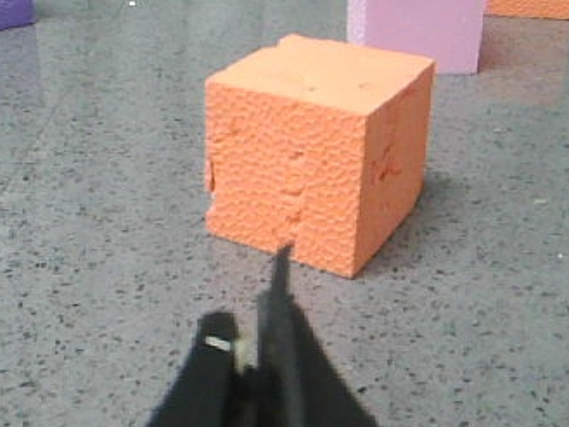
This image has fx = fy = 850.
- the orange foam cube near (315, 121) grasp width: 8.2 cm
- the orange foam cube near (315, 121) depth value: 26.8 cm
